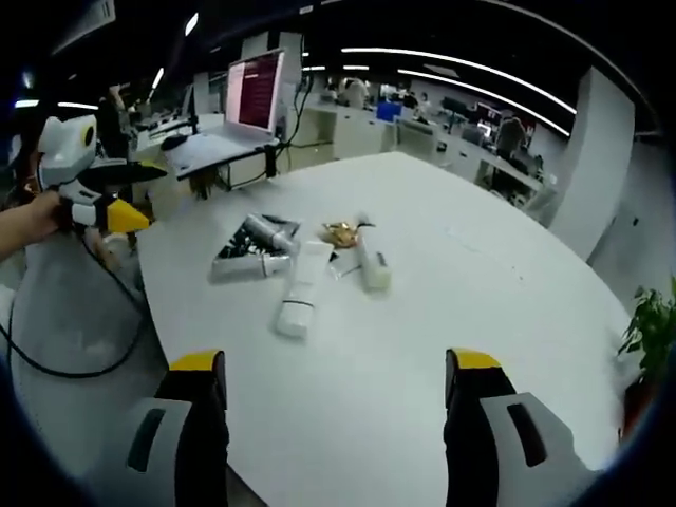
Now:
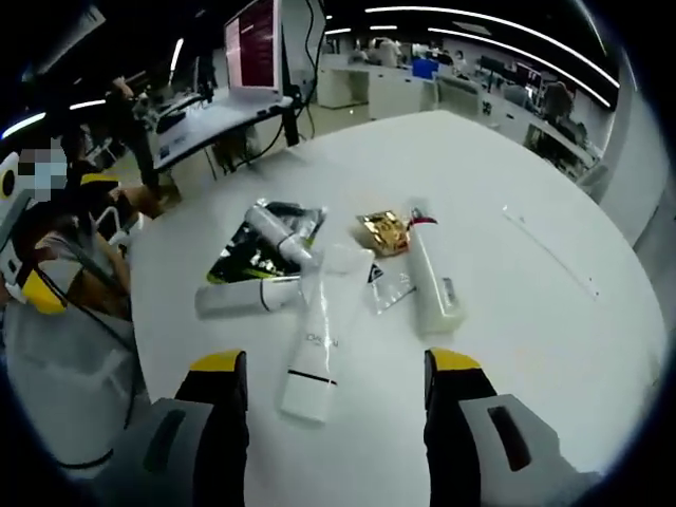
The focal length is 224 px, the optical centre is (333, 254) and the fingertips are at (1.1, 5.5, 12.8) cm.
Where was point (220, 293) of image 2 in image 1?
[230, 263]
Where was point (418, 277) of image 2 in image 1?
[362, 259]
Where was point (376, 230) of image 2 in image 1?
[335, 232]
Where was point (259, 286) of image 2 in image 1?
[261, 257]
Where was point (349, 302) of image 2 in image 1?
[318, 269]
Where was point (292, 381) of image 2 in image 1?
[285, 307]
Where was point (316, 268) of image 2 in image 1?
[296, 252]
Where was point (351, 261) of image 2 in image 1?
[318, 249]
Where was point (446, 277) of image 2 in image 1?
[379, 252]
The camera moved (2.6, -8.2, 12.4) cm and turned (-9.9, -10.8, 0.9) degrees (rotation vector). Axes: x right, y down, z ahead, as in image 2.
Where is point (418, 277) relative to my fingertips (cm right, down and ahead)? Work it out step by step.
Same point in image 1: (362, 259)
Lens distortion: small
With the camera's turn undone = (362, 259) rotated by (9.9, 10.8, -0.9) degrees = (407, 218)
Shift in y = 218 − 277 = -59 px
Pixels from centre = 218 − 254 = -36 px
Depth = (focal length × move down − pixels from centre × move ahead) ÷ shift = (224 × (-8.2) − (-36) × 12.4) ÷ (-59) = (-1836.8 − (-446.4)) ÷ (-59) = -1390.4 ÷ (-59) = 23.6 cm
Right of the camera ≈ 9.4 cm
Down from the camera ≈ 2.5 cm
From the fingertips = (right, down, depth) − fingertips = (9.4, 2.5, 23.6) − (1.1, 5.5, 12.8) = (8.3, -3.0, 10.8) cm
Between the fingers? no
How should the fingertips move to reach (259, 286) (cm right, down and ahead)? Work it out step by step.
Same point in image 1: (261, 257)
Lens distortion: small
With the camera's turn undone = (261, 257) rotated by (9.9, 10.8, -0.9) degrees = (305, 219)
Shift in y = 219 − 286 = -67 px
Pixels from centre = 219 − 254 = -35 px
Depth = (focal length × move down − pixels from centre × move ahead) ÷ shift = (224 × (-8.2) − (-35) × 12.4) ÷ (-67) = (-1836.8 − (-434)) ÷ (-67) = -1402.8 ÷ (-67) = 20.9 cm
Right of the camera ≈ -7.3 cm
Down from the camera ≈ 3.1 cm
From the fingertips = (right, down, depth) − fingertips = (-7.3, 3.1, 20.9) − (1.1, 5.5, 12.8) = (-8.4, -2.4, 8.1) cm
Between the fingers? no
